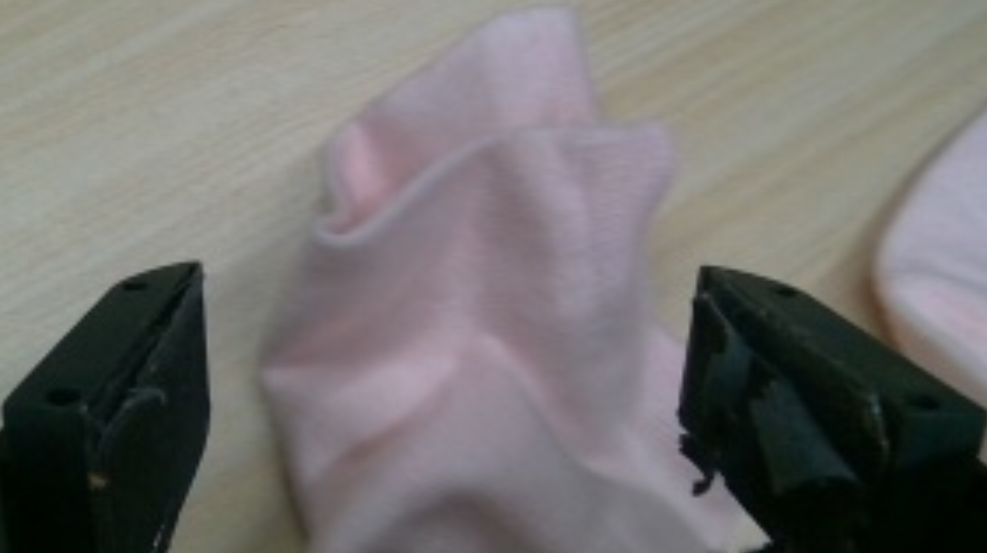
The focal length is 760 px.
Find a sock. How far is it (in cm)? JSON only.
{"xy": [470, 369], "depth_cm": 12.4}
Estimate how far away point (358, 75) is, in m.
0.15
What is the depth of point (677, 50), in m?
0.16
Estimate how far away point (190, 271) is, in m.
0.10
